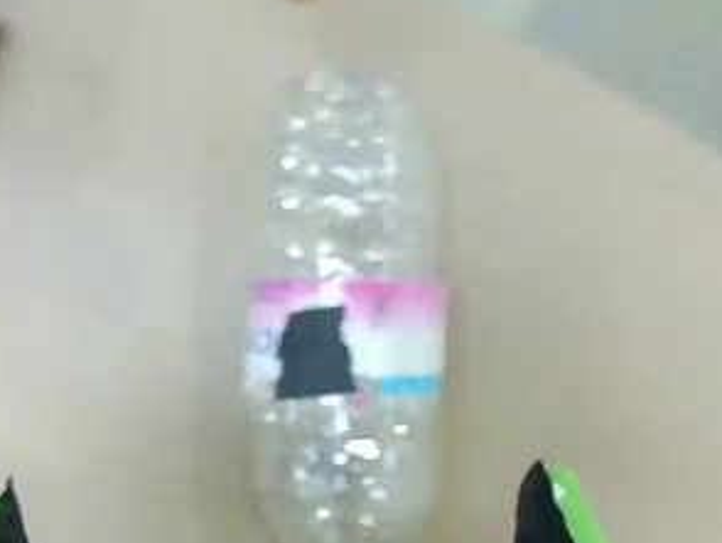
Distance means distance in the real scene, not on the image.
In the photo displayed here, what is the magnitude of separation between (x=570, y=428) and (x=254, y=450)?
11.1 centimetres

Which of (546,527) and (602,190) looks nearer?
(546,527)

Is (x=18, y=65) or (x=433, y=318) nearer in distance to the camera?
(x=433, y=318)

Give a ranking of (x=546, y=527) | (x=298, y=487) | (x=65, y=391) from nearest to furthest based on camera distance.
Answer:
(x=546, y=527) → (x=298, y=487) → (x=65, y=391)

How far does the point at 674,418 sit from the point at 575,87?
121mm

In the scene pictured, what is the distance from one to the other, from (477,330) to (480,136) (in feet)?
0.214

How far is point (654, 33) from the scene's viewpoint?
51.60 inches

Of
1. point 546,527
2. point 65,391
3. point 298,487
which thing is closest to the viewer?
point 546,527

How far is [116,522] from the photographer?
0.287 metres

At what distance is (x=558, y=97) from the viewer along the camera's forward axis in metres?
0.307

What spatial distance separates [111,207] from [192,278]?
0.036 meters

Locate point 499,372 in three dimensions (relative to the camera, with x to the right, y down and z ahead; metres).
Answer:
(0.047, 0.034, 0.301)

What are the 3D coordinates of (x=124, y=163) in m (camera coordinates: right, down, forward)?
(-0.078, -0.036, 0.292)

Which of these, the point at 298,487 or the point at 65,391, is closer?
the point at 298,487

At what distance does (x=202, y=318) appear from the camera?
0.960ft

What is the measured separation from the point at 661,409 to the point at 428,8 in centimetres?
16.1

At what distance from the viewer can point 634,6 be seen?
1309 millimetres

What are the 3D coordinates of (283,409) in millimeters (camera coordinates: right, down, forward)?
(-21, 39, 253)

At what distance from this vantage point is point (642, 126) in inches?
12.19

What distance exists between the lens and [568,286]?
305 millimetres

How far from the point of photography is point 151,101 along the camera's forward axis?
0.293m

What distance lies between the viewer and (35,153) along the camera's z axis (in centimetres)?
28.9
